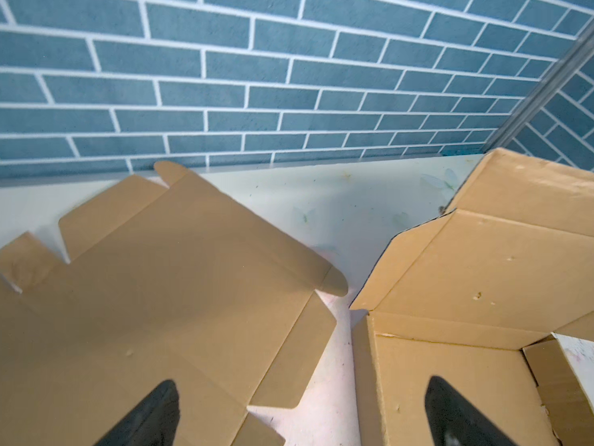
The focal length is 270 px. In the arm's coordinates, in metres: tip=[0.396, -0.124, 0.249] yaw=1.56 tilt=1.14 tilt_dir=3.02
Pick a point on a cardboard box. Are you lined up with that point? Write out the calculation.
Cardboard box: at (559, 248)
Where the gripper would land if lowered straight down: (242, 436)
Offset right in the image ≈ 0.259 m
Offset up in the image ≈ 0.123 m
Image right, in the arm's axes = (cos(yaw), sin(yaw)) = (cos(1.56), sin(1.56)) = (0.011, 1.000)
Image up, in the arm's axes = (-sin(yaw), cos(yaw)) = (-1.000, 0.011)
Move = offset right * image right + offset up * image up = 0.259 * (0.011, 1.000) + 0.123 * (-1.000, 0.011) = (-0.120, 0.260) m
Target = tip + move = (0.396, -0.124) + (-0.120, 0.260) = (0.276, 0.136) m
Distance to move = sqrt((-0.120)^2 + 0.260^2) = 0.286 m
Lined up (within 0.02 m)? 0.286 >= 0.02, so no
